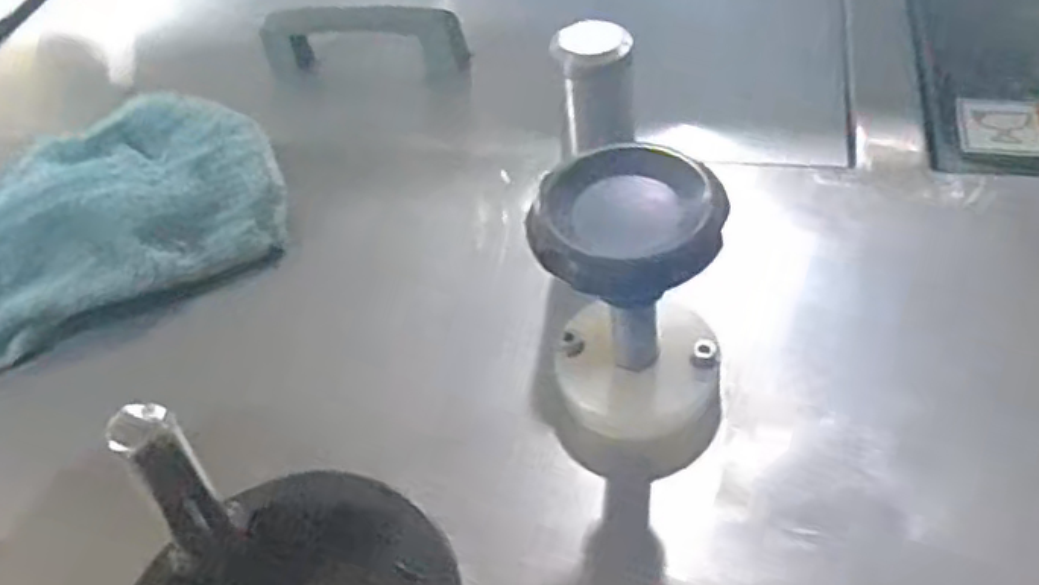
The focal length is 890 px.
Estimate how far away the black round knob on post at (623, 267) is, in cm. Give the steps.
Edge pixels: (629, 142), (614, 480)
Real size ≈ 13.9 cm
Size in pixels = √((629 - 614)² + (480 - 142)²) = 338 px
Depth = focal length × real size / size in pixels = 890 × 13.9 / 338 = 36.6 cm
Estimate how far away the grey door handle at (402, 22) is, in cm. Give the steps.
Edge pixels: (259, 37), (468, 44)
Real size ≈ 14.9 cm
Size in pixels = √((468 - 259)² + (44 - 37)²) = 209 px
Depth = focal length × real size / size in pixels = 890 × 14.9 / 209 = 63.4 cm
